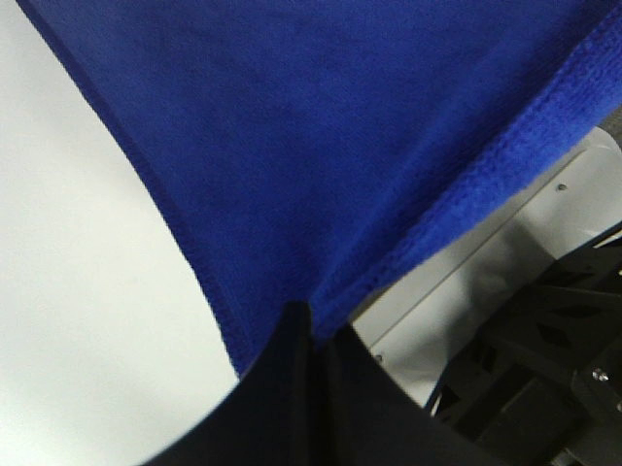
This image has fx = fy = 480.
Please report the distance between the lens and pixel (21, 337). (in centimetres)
28.6 centimetres

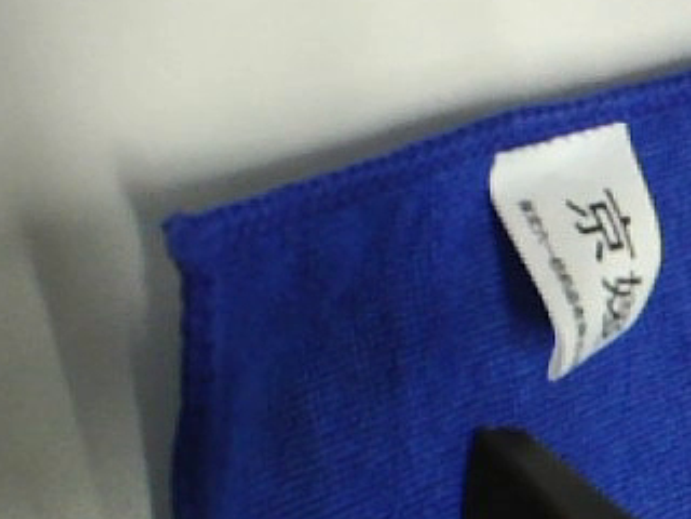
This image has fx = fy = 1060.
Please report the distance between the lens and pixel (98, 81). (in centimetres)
12.9 centimetres

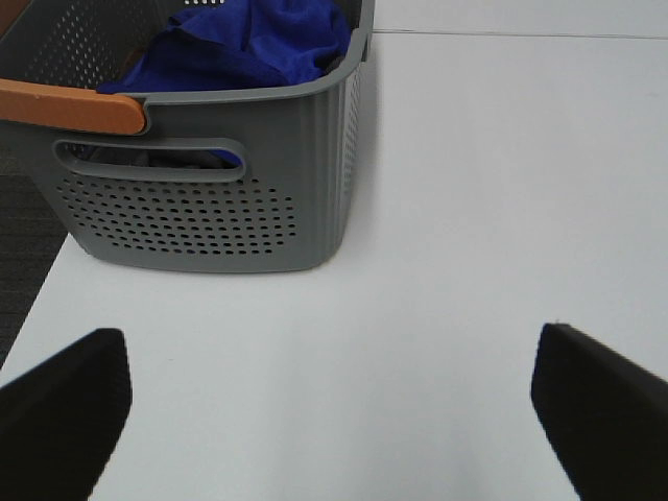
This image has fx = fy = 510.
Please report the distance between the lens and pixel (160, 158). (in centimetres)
35.8 centimetres

